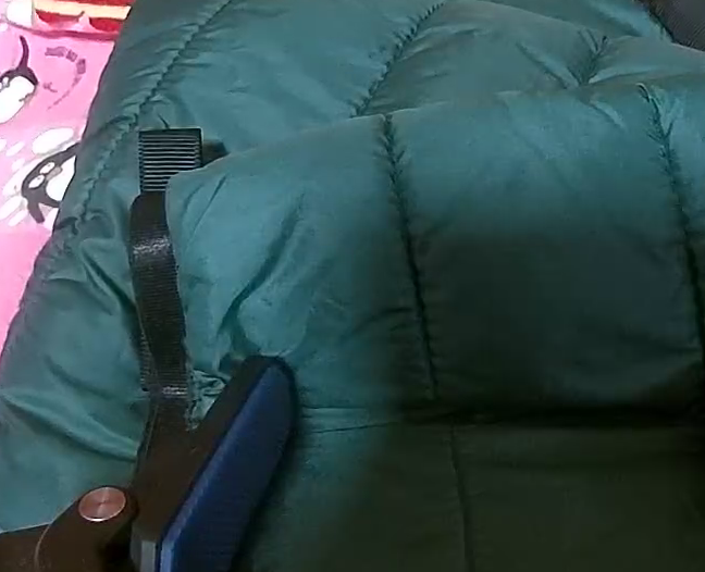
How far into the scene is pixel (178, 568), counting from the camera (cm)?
7.5
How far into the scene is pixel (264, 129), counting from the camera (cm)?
14.0
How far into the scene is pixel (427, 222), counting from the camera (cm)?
10.7
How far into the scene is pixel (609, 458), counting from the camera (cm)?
10.0
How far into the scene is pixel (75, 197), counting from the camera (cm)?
14.2
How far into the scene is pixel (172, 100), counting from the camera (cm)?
14.6
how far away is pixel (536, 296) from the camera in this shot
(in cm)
10.4
